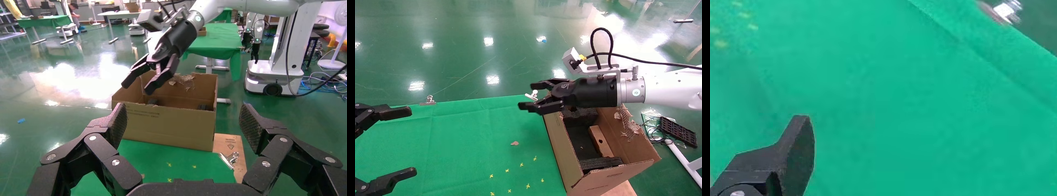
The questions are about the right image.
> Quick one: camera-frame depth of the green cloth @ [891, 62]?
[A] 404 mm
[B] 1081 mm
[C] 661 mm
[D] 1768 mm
C
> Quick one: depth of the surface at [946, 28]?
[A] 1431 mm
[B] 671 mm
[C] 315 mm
B
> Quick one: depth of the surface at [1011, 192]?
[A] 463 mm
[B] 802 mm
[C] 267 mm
A
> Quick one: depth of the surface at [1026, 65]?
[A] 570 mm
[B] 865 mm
A
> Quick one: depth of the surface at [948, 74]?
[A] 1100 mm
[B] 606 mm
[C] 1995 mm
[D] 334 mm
B
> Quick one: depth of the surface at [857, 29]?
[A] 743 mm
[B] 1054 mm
A
